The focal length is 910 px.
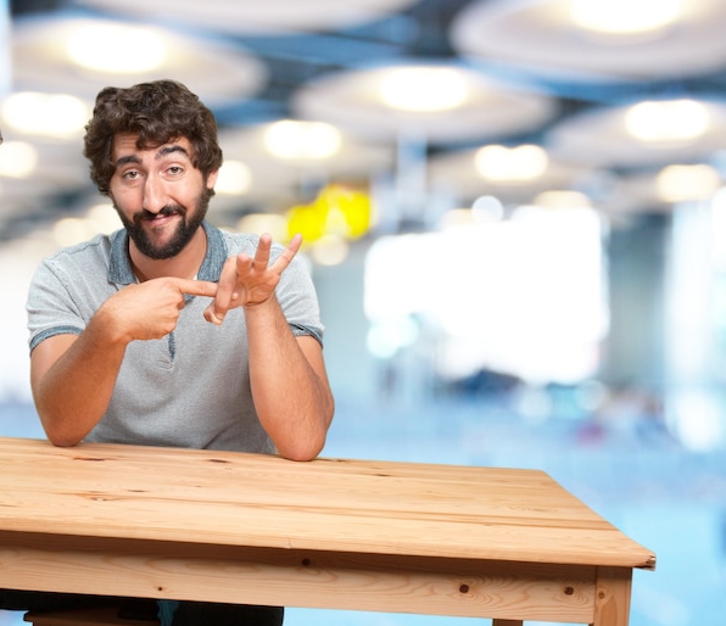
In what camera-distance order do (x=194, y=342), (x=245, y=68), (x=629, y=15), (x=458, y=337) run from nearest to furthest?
(x=194, y=342) < (x=629, y=15) < (x=245, y=68) < (x=458, y=337)

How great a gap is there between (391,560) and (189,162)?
2.70ft

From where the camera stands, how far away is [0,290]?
7.44 m

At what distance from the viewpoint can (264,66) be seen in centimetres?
592

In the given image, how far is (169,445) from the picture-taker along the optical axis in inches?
60.0

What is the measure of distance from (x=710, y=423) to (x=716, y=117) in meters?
2.12

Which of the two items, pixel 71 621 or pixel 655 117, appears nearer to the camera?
pixel 71 621

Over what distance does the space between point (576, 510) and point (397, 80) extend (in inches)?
174

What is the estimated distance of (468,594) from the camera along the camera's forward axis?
0.97 metres

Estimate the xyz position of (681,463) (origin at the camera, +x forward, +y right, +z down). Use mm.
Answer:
(6235, 2178, 1028)

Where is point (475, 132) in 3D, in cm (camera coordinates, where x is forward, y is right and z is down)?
(623, 77, -124)

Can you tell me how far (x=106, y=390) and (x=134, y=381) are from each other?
16 centimetres

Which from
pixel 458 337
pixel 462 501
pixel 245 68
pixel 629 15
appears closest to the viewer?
pixel 462 501

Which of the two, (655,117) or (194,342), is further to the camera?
(655,117)

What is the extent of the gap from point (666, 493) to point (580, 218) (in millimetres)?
2012

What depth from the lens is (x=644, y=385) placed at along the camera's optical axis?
6.64 meters

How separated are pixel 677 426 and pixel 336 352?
2505mm

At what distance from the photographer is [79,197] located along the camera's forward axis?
23.6 ft

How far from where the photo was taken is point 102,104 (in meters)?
1.52

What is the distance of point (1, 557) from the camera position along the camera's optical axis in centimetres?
99

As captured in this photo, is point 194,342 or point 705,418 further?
point 705,418

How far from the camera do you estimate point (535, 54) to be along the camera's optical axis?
15.7ft

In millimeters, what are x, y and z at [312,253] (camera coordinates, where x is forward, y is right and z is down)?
(6253, -346, -405)
